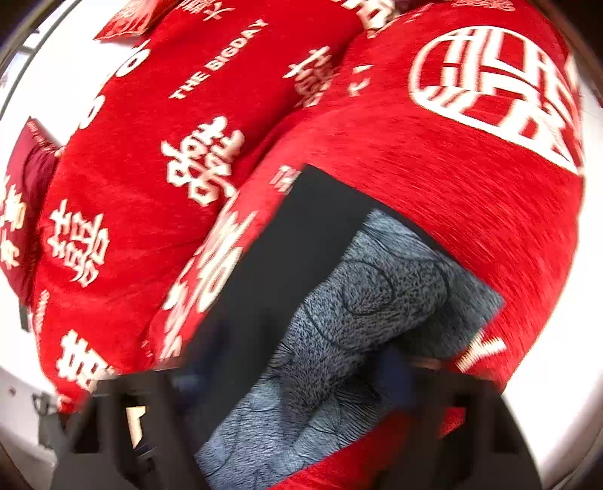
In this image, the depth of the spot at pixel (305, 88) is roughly 0.432 m.
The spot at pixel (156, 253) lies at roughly 0.467 m from the camera.
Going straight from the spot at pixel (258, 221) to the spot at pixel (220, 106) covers 0.314 m.
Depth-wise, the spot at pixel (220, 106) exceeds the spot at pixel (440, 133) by 0.247 m.
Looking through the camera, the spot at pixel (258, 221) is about 0.287 m away.
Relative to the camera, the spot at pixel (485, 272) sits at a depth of 0.099 m.
